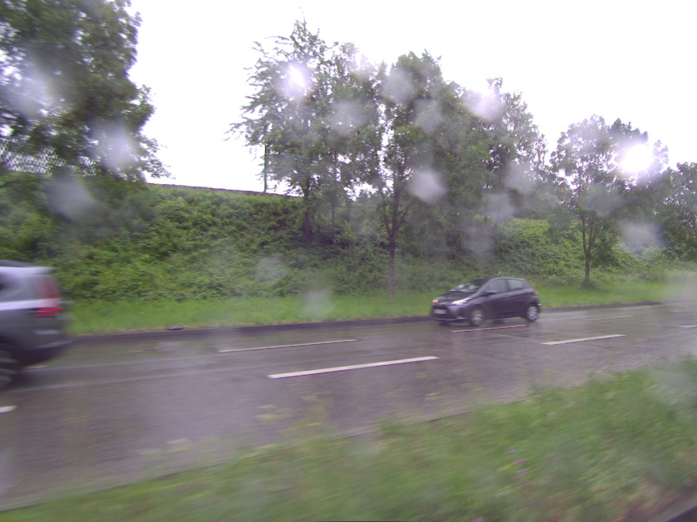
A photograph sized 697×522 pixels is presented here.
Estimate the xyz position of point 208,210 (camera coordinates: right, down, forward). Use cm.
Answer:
(-817, -283, 2547)

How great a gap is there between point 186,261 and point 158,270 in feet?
7.26

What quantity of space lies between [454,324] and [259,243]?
45.0 feet

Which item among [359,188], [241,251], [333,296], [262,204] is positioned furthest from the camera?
[262,204]

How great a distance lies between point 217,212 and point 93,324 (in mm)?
20138

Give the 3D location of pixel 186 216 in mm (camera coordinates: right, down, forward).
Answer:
(-8785, -2320, 23671)

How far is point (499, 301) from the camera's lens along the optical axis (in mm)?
13417

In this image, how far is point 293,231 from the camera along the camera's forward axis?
85.7ft

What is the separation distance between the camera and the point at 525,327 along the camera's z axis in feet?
37.5

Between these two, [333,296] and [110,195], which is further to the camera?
[333,296]

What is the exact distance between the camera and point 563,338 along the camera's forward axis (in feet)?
30.8

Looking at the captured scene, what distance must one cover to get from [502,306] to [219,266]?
42.0 feet

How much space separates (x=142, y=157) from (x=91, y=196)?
9.35 meters

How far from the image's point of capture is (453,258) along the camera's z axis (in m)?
29.3

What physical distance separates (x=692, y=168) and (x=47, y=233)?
1664 inches

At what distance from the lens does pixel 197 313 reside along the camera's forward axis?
12.6m

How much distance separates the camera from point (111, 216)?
43.6 feet

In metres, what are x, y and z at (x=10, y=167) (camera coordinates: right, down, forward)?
(-8.84, -2.35, 11.62)

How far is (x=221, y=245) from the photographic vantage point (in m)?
22.3

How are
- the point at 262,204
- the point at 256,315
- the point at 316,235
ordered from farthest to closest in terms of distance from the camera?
the point at 262,204
the point at 316,235
the point at 256,315

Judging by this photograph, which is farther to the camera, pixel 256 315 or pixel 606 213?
pixel 606 213

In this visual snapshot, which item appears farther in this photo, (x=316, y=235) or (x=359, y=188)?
(x=316, y=235)

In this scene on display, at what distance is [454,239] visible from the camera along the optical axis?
31.9m
